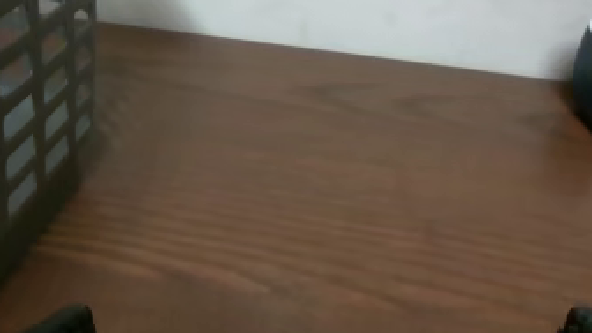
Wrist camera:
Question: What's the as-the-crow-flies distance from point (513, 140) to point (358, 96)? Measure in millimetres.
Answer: I'd say 143mm.

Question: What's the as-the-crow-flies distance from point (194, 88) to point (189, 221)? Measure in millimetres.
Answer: I'd say 181mm.

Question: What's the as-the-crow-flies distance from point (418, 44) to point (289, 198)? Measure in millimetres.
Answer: I'd say 286mm.

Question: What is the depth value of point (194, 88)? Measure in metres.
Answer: It's 0.513m away.

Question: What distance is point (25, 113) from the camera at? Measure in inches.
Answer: I'd say 12.3in.

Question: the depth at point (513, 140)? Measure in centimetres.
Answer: The depth is 48.5cm.

